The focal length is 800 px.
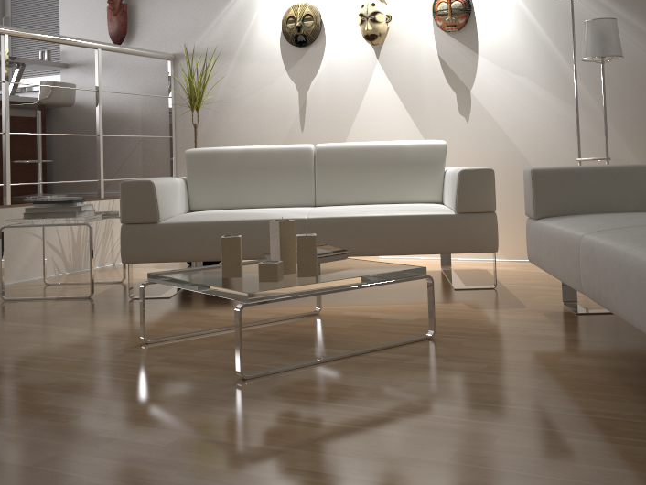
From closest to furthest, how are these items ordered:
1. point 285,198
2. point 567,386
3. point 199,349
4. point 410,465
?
point 410,465
point 567,386
point 199,349
point 285,198

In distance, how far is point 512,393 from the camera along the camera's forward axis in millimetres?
2186

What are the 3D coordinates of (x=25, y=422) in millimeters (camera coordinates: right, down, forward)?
(-746, 443, 2114)

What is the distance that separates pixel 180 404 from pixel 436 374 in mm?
733

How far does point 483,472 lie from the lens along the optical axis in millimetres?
1662

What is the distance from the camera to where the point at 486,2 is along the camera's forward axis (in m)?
4.77

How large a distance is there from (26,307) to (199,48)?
2636mm

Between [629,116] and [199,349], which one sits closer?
[199,349]

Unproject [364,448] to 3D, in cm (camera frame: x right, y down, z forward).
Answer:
(9, 44, 182)

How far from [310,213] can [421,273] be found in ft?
3.68

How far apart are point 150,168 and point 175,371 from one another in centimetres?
381

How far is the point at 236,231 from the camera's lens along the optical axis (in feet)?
12.4

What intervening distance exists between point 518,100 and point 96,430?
3.47 m

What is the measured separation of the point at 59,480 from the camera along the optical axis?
5.63 feet

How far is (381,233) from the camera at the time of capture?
3748 mm

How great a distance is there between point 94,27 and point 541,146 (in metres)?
3.69

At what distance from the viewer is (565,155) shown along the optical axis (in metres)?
4.65

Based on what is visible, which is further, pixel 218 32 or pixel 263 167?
pixel 218 32

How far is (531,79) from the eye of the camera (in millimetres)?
4697

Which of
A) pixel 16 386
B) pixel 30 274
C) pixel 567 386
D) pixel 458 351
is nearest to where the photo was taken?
pixel 567 386

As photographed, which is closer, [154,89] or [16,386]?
[16,386]

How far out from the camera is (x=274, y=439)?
6.26 ft

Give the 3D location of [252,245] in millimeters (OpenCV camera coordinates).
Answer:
(-330, 11, 3789)
